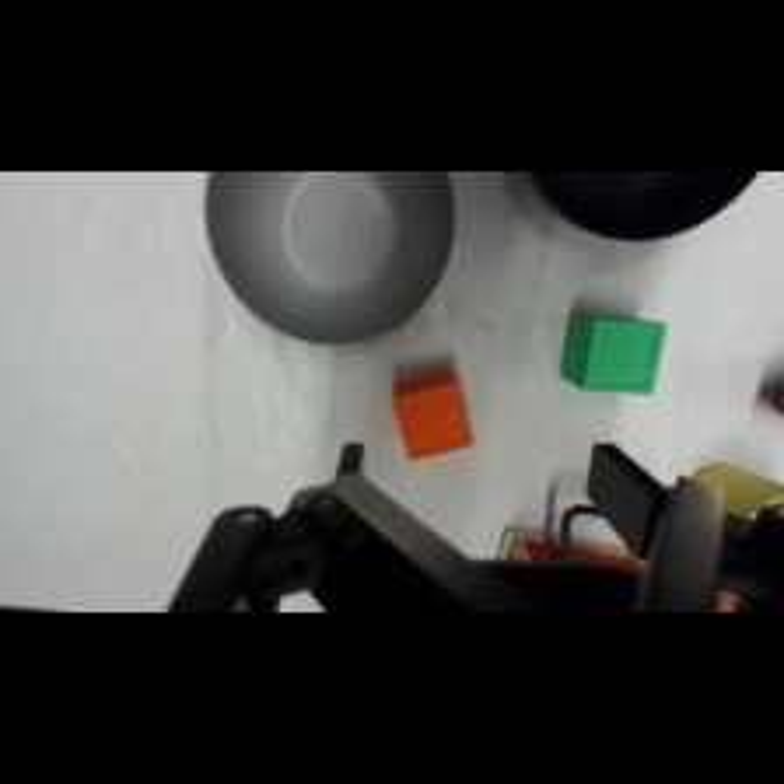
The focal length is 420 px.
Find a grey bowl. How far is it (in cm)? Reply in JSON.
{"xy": [323, 257], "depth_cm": 36.2}
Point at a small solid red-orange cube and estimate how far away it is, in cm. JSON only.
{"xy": [432, 411], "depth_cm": 34.4}
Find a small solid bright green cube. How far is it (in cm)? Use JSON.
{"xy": [603, 355], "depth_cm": 33.1}
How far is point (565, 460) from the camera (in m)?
0.41
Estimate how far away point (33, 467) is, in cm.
41.1
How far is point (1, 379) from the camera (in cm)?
39.0
